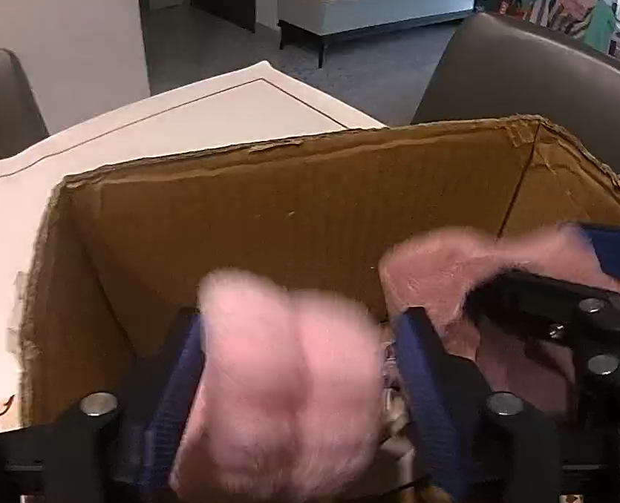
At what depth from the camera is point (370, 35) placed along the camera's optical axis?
2.524 m

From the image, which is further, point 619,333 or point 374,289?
point 374,289

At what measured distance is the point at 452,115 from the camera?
0.482 m

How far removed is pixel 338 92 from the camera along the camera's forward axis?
2.073 meters

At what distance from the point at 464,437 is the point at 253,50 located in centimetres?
265.8

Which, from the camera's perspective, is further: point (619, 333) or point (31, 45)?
point (31, 45)

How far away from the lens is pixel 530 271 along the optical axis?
0.135 metres

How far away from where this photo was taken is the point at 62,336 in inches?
5.06

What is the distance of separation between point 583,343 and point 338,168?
122 mm

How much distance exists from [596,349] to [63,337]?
14.9 centimetres

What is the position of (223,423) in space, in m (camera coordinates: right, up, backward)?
(-0.023, -0.046, -0.115)

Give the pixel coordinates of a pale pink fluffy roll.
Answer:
(283,388)

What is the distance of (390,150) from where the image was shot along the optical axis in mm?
189

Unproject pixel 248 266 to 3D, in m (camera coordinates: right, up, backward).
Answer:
(-0.029, -0.007, -0.212)

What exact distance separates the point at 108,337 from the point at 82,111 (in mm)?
1267

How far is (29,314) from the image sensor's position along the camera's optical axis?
0.111 metres

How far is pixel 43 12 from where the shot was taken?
938 mm

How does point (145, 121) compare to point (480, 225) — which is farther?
point (145, 121)

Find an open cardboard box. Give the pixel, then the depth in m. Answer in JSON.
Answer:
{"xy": [308, 188], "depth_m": 0.191}
